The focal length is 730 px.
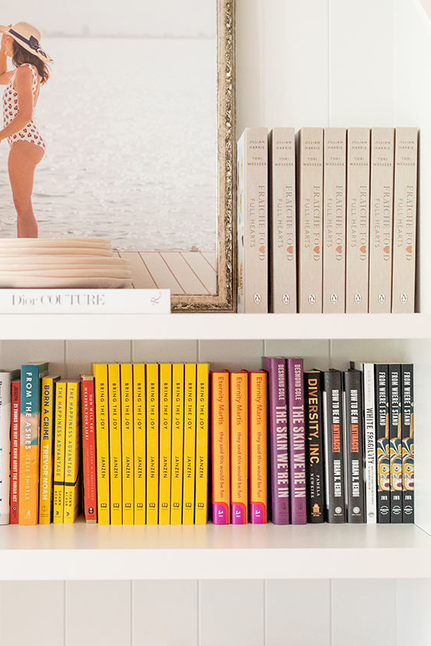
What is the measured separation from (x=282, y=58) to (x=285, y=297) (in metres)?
0.47

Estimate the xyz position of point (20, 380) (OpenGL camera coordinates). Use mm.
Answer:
(-325, -96, -1215)

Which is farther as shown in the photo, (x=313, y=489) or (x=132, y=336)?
(x=313, y=489)

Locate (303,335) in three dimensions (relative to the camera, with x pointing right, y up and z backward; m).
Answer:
(0.12, -0.02, -1.03)

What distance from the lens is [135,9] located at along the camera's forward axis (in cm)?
129

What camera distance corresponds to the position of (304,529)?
1169 mm

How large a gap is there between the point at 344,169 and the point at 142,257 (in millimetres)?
384

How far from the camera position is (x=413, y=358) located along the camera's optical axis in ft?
3.96

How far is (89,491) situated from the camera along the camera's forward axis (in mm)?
1189

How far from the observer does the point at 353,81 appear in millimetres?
1338

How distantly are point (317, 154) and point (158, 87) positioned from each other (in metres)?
0.34

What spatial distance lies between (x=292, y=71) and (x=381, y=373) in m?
0.57

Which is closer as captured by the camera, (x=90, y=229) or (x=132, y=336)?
(x=132, y=336)

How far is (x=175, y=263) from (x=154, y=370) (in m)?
0.22

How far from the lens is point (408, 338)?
1.06 m

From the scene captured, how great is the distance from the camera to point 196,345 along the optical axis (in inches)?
52.8

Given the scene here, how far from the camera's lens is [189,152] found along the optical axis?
1.31 meters

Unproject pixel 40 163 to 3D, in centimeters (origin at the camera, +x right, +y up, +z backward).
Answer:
(-31, 29, -129)

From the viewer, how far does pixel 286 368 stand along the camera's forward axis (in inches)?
46.5

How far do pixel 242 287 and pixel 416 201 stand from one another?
310 mm
